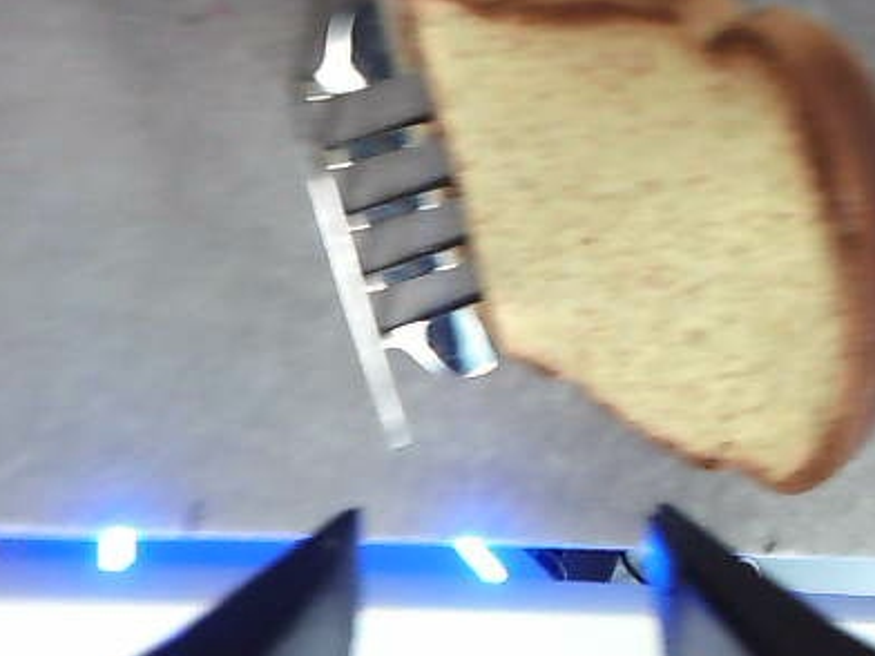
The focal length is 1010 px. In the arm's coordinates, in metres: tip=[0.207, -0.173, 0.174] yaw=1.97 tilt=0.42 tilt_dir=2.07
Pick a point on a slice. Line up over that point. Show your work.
Slice: at (677, 161)
Where the gripper would land: (257, 257)
Error right in the image ≈ 0.067 m
Error up in the image ≈ 0.037 m
Image right, in the arm's axes = (cos(yaw), sin(yaw)) = (cos(1.97), sin(1.97)) = (-0.389, 0.921)
Image up, in the arm's axes = (-sin(yaw), cos(yaw)) = (-0.921, -0.389)
Move = error right × image right + error up × image up = 0.067 × (-0.389, 0.921) + 0.037 × (-0.921, -0.389) = (-0.060, 0.047) m
Target = tip + move = (0.207, -0.173) + (-0.060, 0.047) = (0.147, -0.126) m
Distance to move = √((-0.060)² + 0.047²) = 0.076 m
Lined up before the move (within 0.02 m)? 0.076 ≥ 0.02, so no
